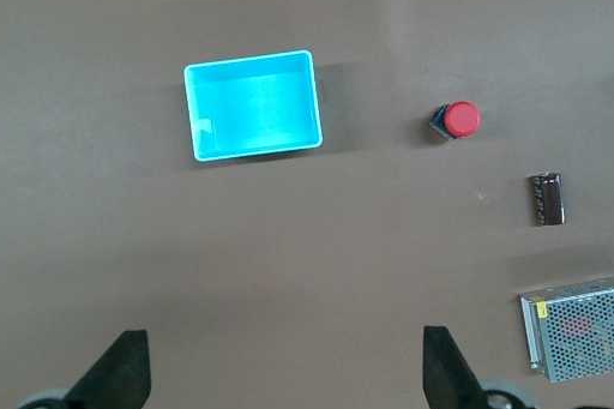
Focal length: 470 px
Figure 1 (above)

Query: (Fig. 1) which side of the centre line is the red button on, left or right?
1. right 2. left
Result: 1
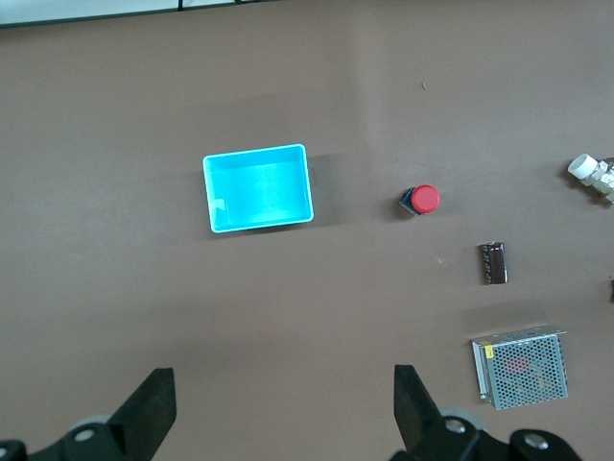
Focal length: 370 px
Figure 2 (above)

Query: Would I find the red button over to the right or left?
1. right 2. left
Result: 1
